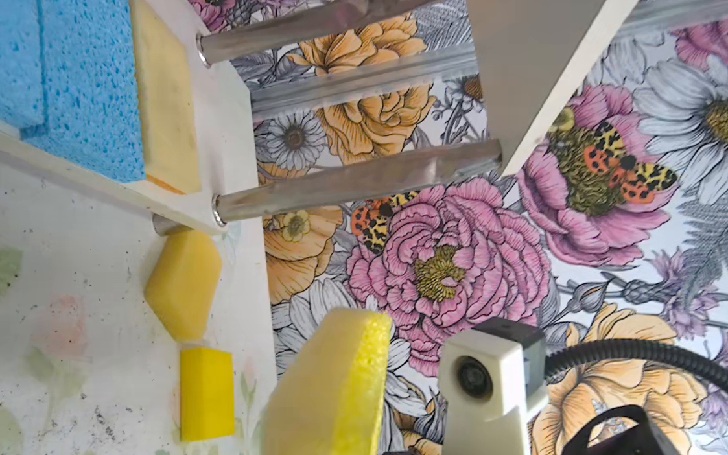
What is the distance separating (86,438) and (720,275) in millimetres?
911

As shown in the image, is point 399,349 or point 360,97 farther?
point 360,97

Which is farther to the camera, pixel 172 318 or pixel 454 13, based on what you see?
pixel 454 13

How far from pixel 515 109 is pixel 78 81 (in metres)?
0.283

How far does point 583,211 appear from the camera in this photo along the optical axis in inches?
31.30

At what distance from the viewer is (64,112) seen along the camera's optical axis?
0.731 feet

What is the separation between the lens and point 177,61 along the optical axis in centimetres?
35.1

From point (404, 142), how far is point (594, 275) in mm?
408

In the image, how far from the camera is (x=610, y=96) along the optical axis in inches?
32.80

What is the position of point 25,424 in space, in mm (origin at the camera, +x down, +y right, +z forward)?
(112, -205, 247)

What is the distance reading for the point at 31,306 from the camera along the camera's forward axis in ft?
0.881

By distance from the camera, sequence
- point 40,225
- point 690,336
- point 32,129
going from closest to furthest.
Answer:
point 32,129
point 40,225
point 690,336

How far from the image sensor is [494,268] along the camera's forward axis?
79.2 centimetres

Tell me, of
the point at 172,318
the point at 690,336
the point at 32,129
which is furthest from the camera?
the point at 690,336

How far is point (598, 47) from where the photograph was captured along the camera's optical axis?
22.2cm

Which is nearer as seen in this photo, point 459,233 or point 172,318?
point 172,318

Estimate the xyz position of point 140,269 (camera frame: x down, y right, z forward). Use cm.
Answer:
(3.8, -20.6, 39.2)

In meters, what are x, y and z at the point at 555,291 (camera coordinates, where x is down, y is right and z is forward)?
(0.108, 0.332, 0.771)

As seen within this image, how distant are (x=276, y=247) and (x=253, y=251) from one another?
0.153 metres

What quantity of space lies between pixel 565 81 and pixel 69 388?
0.360m

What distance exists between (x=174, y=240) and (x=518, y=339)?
35.8 cm

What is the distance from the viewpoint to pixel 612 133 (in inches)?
32.24

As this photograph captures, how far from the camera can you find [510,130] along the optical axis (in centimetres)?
36.1
